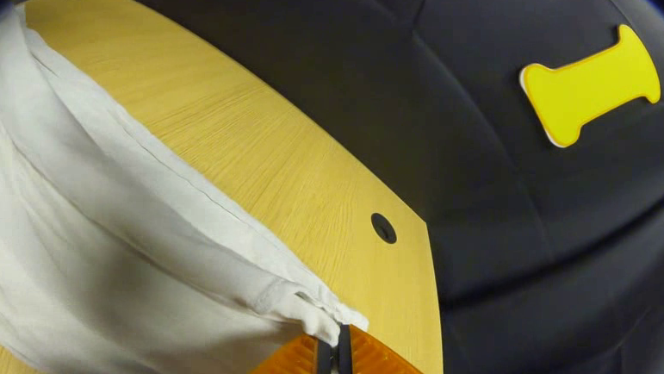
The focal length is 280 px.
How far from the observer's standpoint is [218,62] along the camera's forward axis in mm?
391

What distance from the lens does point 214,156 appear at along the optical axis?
256 mm

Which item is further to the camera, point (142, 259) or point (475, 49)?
point (475, 49)

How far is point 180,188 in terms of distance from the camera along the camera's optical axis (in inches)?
7.19

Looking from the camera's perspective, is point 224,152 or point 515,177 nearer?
point 224,152

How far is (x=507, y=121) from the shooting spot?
36.9cm

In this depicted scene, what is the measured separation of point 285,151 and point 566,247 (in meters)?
0.59

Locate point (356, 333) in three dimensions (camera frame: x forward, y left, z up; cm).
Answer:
(12.3, -1.3, -8.5)

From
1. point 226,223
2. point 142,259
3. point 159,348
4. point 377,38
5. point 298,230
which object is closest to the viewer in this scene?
point 159,348

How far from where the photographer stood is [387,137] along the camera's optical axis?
1.505 feet

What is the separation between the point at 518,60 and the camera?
295 mm

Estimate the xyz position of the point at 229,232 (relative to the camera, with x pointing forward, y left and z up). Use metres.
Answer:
(0.191, 0.075, -0.037)

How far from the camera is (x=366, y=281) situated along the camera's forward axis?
0.28 m

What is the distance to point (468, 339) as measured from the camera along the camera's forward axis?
47.0cm

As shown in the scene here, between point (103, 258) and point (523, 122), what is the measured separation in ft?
1.74

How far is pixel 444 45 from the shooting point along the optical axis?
12.54 inches

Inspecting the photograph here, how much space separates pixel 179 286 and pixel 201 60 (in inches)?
15.40

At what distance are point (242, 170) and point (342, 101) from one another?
0.24m

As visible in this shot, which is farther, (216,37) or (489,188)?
(489,188)

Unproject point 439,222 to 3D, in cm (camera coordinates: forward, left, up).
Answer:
(56.7, -23.6, -8.5)

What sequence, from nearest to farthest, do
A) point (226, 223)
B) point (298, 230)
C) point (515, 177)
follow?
point (226, 223), point (298, 230), point (515, 177)

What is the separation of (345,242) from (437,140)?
26.0 cm

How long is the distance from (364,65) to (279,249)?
1.058ft
